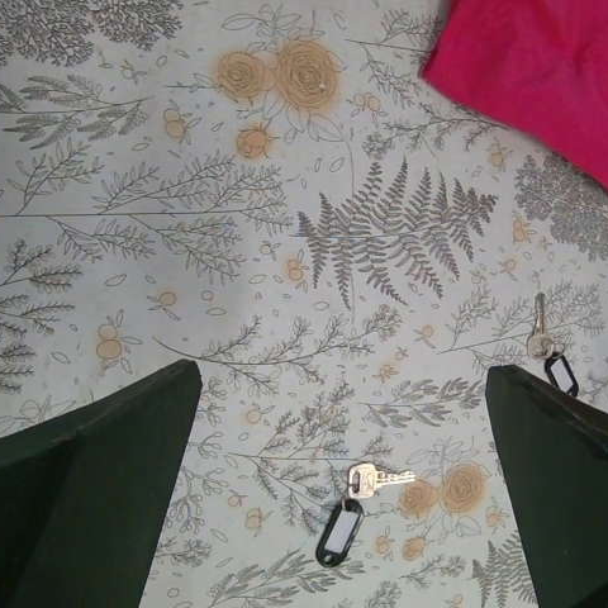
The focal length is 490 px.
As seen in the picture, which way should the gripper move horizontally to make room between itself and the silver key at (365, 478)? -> left
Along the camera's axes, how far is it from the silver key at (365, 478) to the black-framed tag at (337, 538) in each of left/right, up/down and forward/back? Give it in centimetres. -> left: 1.9; down: 4.0; back: 0.7
